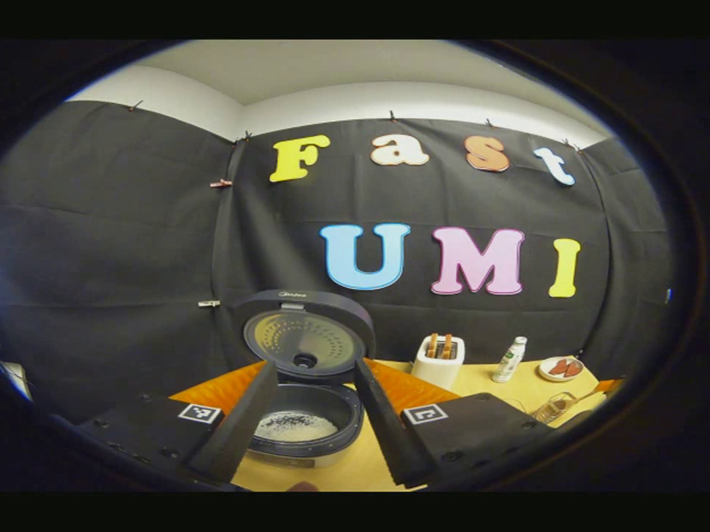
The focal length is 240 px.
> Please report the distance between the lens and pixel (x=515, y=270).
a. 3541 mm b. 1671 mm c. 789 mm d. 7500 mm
c
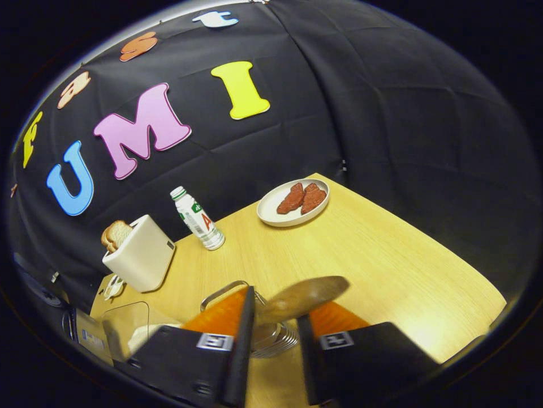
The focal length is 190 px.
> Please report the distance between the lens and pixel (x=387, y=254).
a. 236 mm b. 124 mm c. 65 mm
a
